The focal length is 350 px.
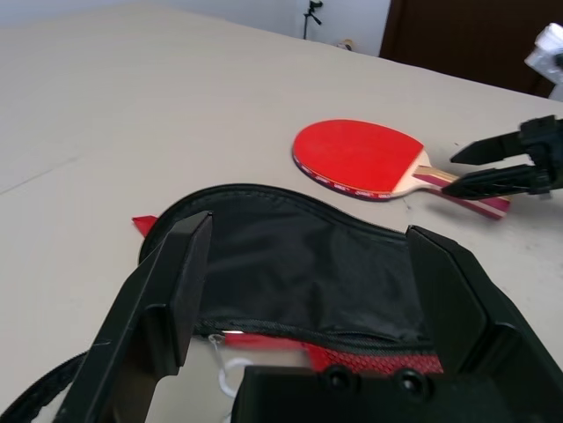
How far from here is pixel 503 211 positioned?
33.8cm

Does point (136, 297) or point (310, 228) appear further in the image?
point (310, 228)

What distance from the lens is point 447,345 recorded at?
0.093 metres

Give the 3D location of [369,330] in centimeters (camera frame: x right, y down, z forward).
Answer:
(5.9, 7.8, 23.6)

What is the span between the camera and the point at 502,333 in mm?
76

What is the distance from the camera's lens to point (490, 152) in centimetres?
37.1

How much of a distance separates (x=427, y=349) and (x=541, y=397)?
17.3cm

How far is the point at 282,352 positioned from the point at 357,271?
0.091 meters

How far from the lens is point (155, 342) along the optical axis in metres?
0.080

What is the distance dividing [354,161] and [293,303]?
20.0cm

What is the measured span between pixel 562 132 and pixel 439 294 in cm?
29.1

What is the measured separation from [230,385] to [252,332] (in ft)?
0.112

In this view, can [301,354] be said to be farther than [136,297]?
Yes

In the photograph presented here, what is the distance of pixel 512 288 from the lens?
0.929 feet

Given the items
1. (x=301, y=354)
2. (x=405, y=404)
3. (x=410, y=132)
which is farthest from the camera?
(x=410, y=132)

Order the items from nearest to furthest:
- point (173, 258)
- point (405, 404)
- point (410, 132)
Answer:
1. point (405, 404)
2. point (173, 258)
3. point (410, 132)

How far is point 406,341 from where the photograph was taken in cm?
23.1

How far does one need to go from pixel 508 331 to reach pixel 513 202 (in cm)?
35.3

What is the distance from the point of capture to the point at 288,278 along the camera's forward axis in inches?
10.49

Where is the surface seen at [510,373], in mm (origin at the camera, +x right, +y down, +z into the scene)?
(51, 35, 76)

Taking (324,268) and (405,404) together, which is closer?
(405,404)

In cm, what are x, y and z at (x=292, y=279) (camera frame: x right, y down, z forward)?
(0.8, 4.9, 26.6)

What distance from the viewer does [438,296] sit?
0.101 m
